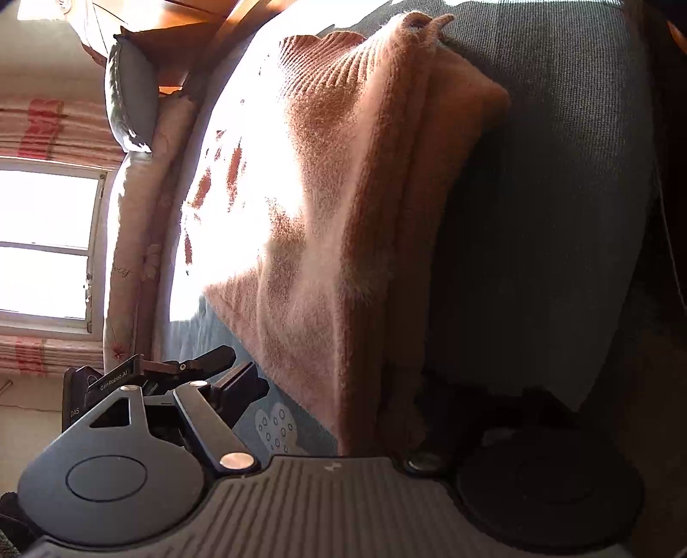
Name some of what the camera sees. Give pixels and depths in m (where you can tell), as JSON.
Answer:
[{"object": "bedspread", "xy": [558, 193], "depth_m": 0.083}, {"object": "grey pillow", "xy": [129, 95], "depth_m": 0.638}, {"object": "bright window", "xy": [43, 241]}]

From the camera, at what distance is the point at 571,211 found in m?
0.08

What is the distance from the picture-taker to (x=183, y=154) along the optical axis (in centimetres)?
80.1

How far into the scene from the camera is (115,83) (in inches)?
23.88

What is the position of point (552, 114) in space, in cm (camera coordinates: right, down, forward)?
(8.0, -6.6, 8.1)

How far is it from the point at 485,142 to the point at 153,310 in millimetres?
1136

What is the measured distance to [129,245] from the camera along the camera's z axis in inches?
33.85

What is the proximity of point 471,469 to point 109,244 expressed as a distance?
1.15 meters

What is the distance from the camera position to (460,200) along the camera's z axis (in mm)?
117

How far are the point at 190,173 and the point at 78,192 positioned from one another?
7.155 ft

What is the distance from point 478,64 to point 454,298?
4.25 inches

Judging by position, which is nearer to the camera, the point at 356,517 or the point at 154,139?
the point at 356,517

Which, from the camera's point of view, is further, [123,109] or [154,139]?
[154,139]

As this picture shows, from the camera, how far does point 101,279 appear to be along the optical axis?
2.13 meters

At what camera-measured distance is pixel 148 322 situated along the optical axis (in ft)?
3.33

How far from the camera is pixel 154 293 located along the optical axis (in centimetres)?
98.9

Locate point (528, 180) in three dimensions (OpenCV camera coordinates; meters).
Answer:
(0.069, -0.041, 0.092)

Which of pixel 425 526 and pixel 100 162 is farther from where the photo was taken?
pixel 100 162
